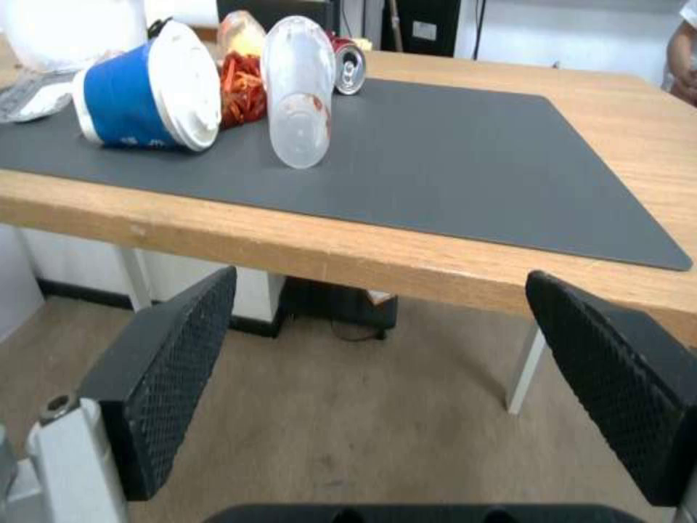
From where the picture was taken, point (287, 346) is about 119.5 centimetres away.
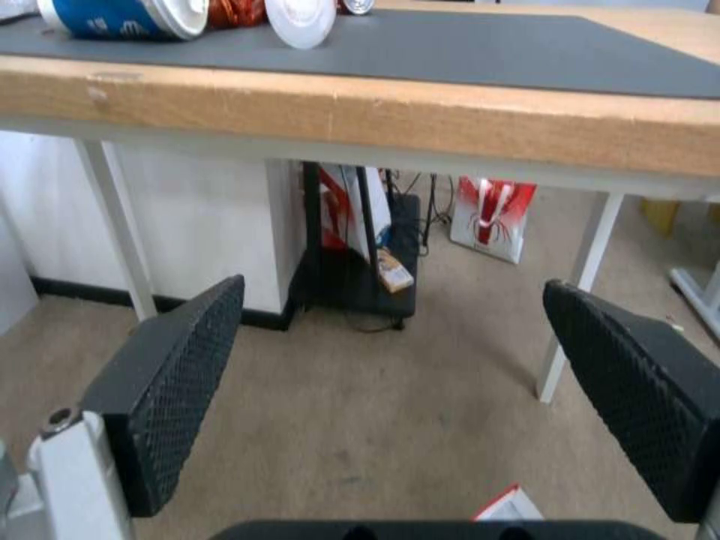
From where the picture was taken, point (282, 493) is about 81.7 centimetres away.
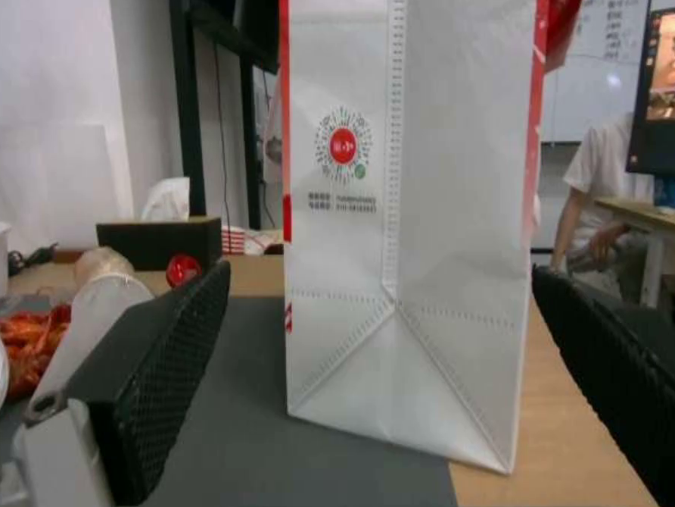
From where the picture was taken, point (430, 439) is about 28.8 centimetres away.
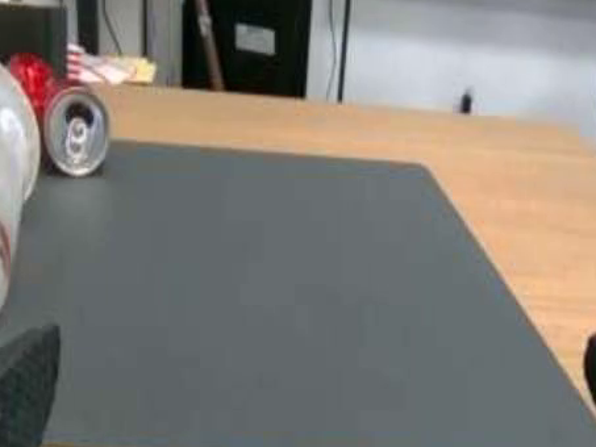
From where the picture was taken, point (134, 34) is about 179.6 centimetres away.
